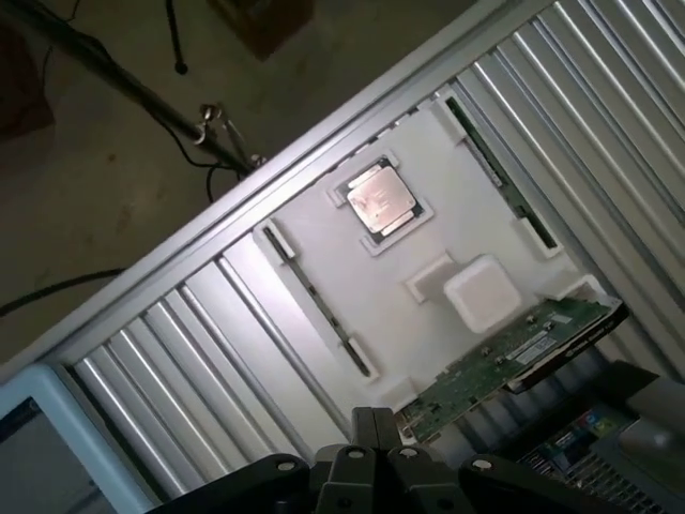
the white square block at (482,291) real width (centimetres): 2.7
the square silver processor chip grip opening (centimetres): 4.3
est. distance the square silver processor chip at (379,197) to the white square block at (482,291) (centimetres): 14.9
